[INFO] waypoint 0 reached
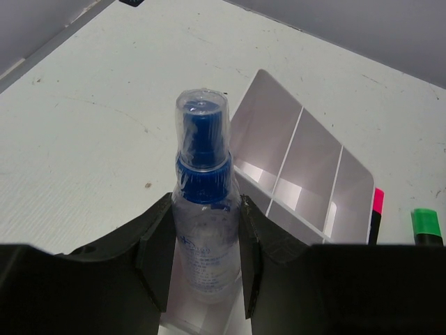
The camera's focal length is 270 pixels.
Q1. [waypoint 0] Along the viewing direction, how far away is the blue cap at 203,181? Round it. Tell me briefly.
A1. 0.11 metres or so.

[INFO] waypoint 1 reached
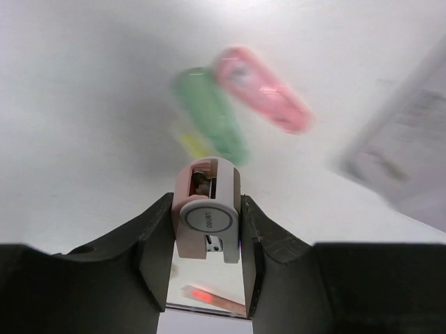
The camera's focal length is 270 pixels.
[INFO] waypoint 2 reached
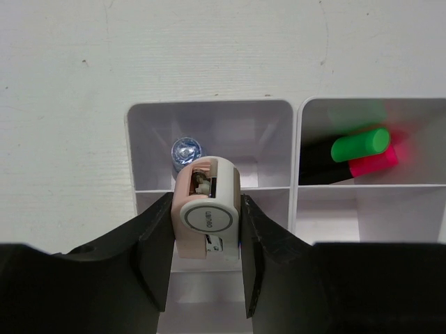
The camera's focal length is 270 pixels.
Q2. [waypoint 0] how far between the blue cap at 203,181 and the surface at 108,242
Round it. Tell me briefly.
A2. Around 0.04 metres, point to point.

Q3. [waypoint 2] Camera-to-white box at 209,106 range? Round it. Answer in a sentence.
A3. The white box at 209,106 sits about 0.16 metres away.

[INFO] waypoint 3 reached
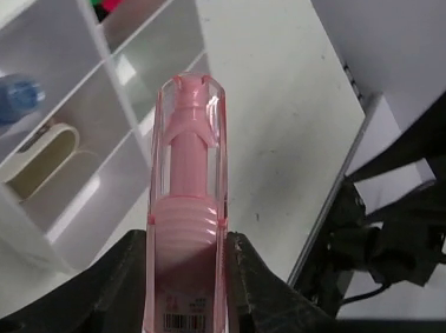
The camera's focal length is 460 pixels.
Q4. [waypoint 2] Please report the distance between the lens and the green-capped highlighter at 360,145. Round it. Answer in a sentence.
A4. It's roughly 0.19 metres from the lens.

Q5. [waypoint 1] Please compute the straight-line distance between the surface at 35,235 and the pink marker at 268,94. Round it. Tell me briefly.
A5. Close to 0.25 metres.

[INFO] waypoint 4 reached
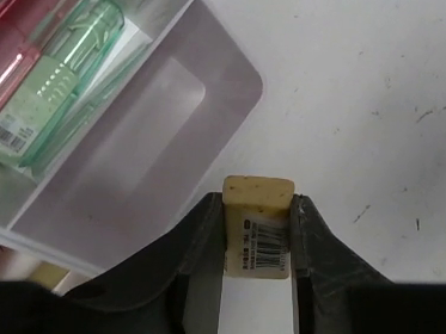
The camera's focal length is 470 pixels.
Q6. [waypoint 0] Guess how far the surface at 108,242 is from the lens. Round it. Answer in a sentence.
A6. The surface at 108,242 sits about 0.08 metres away.

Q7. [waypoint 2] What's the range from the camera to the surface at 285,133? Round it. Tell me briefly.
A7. Roughly 0.16 metres from the viewpoint.

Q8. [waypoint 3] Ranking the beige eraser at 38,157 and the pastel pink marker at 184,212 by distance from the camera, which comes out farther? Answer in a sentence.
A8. It's the beige eraser.

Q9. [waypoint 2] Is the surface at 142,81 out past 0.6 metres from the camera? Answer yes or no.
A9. no

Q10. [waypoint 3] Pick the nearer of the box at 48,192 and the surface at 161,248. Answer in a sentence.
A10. That would be the surface at 161,248.

